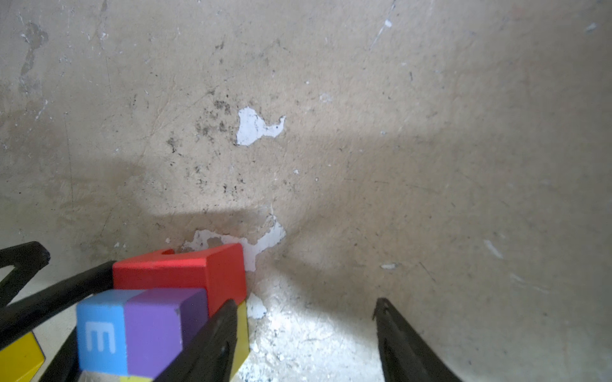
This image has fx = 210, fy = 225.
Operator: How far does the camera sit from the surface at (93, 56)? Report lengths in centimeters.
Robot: roughly 16.2 centimeters
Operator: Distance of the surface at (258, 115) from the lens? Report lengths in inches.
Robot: roughly 4.9 inches
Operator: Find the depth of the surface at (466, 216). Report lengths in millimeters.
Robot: roughly 97 millimeters
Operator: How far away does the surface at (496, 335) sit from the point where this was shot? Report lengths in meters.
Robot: roughly 0.094 meters
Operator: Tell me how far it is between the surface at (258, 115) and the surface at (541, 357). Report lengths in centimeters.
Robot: roughly 16.8 centimeters
